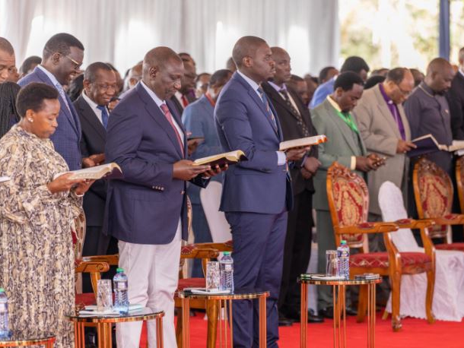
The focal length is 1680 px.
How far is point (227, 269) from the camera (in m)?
8.655
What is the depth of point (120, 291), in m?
7.454
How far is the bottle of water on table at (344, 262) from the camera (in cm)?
946.7
